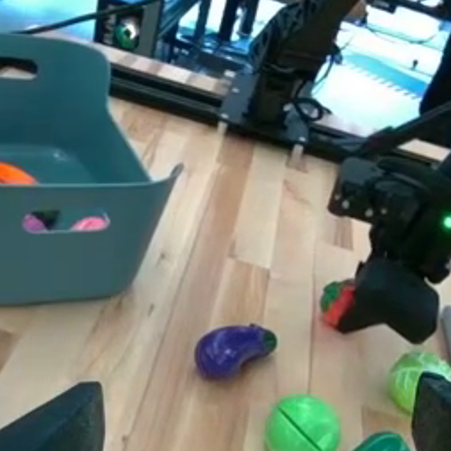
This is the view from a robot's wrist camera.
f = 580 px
In real life, the one that is shorter in length out of the teal tupperware bin at <36, 125> and the round lime-green toy at <305, 428> is the round lime-green toy.
With the camera unmoved, the horizontal direction the round lime-green toy at <305, 428> must move in to be centred is left.
Distance to the camera of the teal tupperware bin at <36, 125>, compared with the round lime-green toy at <305, 428>: farther.
For it to be horizontally centred in the picture, the teal tupperware bin at <36, 125> would have to travel to the right.
Going from the round lime-green toy at <305, 428> to the purple eggplant toy at <237, 343> in camera left/right, up/down and forward/back terms: 39mm left, 51mm up and 65mm forward.
Considering only the image's vertical axis, the way the purple eggplant toy at <237, 343> lies from the teal tupperware bin at <36, 125> is down.
